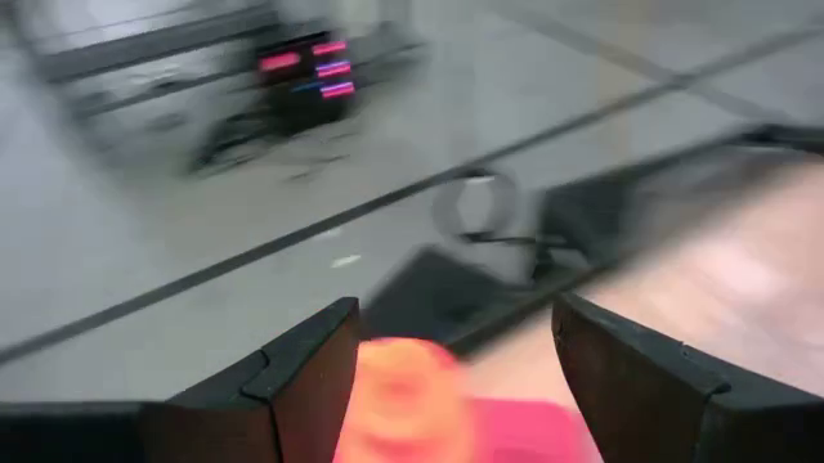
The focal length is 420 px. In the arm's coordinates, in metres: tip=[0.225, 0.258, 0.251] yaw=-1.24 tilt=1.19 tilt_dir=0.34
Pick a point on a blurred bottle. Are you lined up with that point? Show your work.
Blurred bottle: at (406, 387)
Going straight down, the gripper lands: below the image
Offset right in the image ≈ -0.017 m
Offset up in the image ≈ 0.016 m
Image right, in the arm's axes = (cos(yaw), sin(yaw)) = (cos(-1.24), sin(-1.24)) = (0.325, -0.946)
Image up, in the arm's axes = (-sin(yaw), cos(yaw)) = (0.946, 0.325)
Move = offset right · image right + offset up · image up = -0.017 · (0.325, -0.946) + 0.016 · (0.946, 0.325) = (0.010, 0.021) m
New position = tip + move = (0.225, 0.258) + (0.010, 0.021) = (0.235, 0.279) m
Distance to move = √(0.010² + 0.021²) = 0.023 m
Lined up (within 0.02 m)? 0.023 ≥ 0.02, so no
